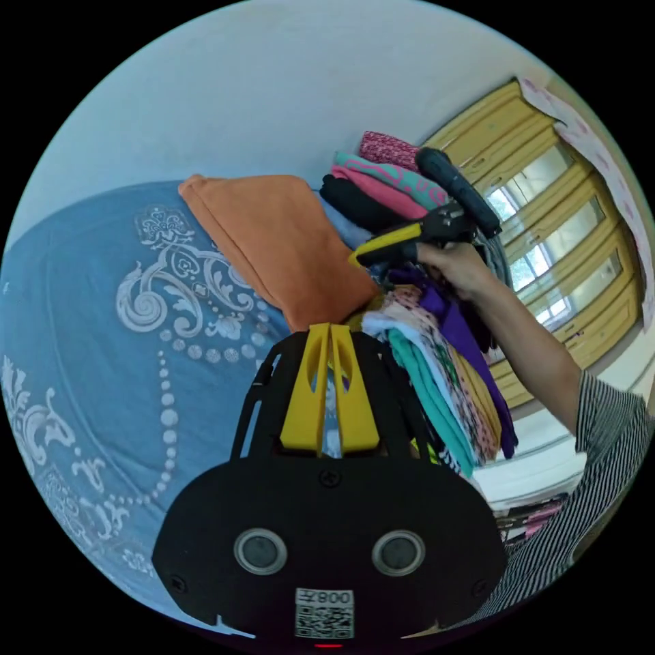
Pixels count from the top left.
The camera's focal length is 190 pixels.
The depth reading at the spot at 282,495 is four centimetres.
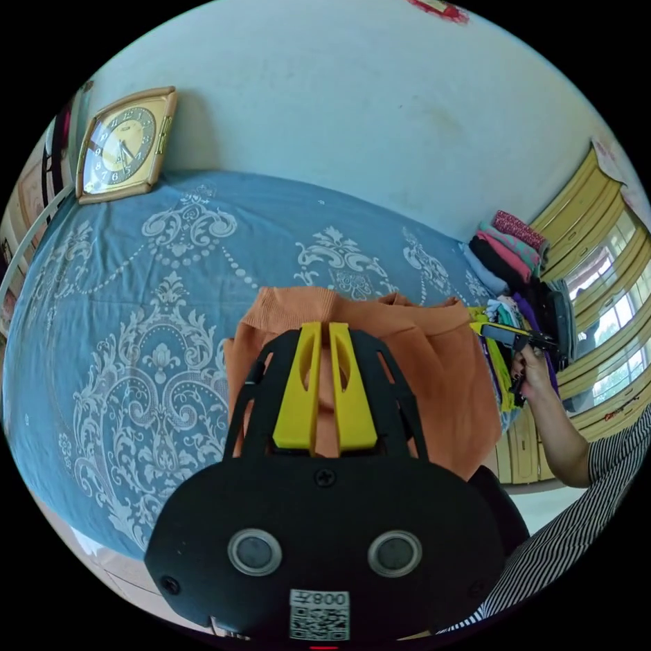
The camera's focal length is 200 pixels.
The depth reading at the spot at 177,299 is thirty-three centimetres.
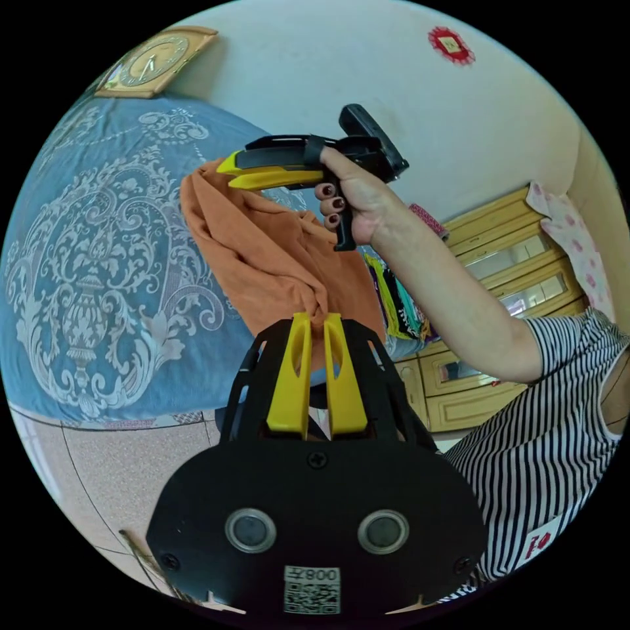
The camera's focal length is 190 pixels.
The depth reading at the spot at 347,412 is seven centimetres.
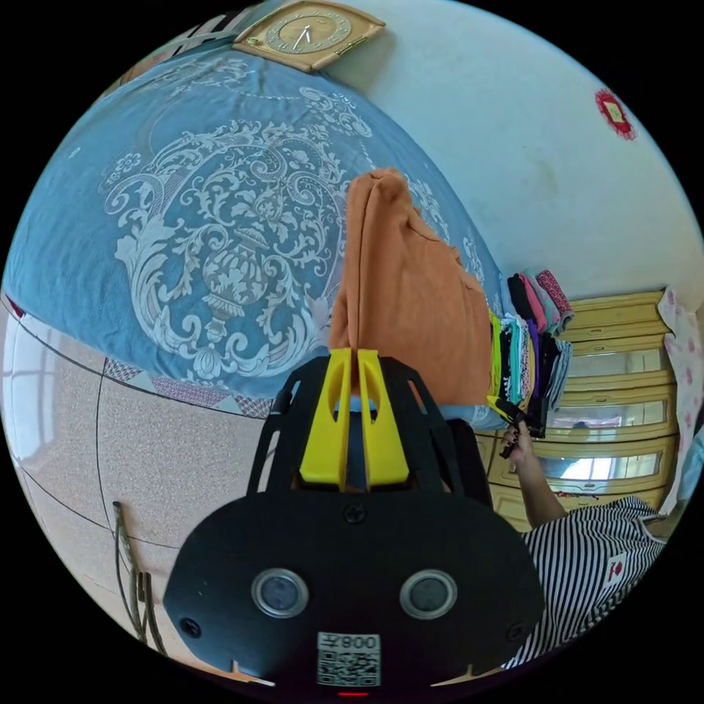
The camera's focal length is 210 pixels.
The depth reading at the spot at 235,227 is twenty-two centimetres.
